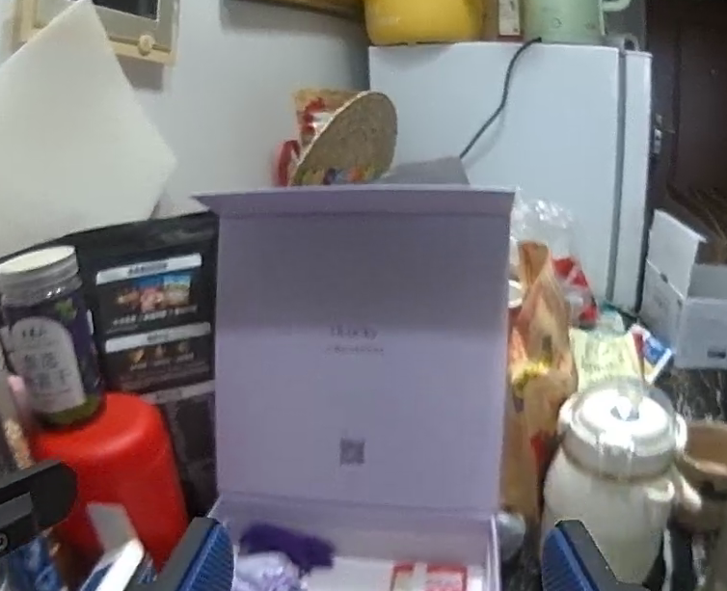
The spot at pixel 239,240 appears at a camera distance of 45.6 centimeters.
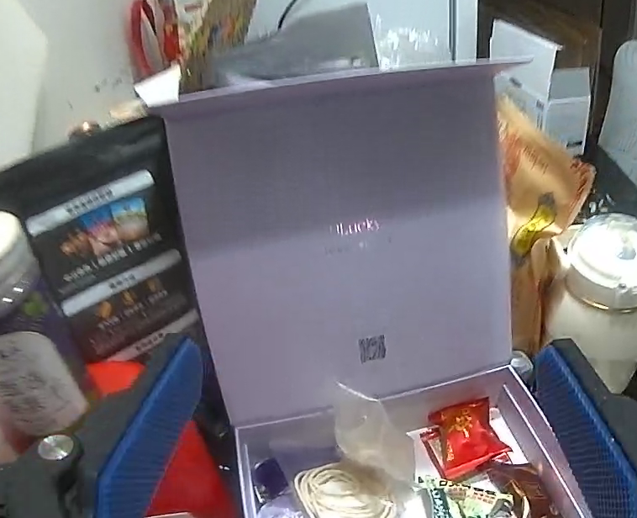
The spot at pixel 423,173 appears at a camera distance of 33.7 centimeters.
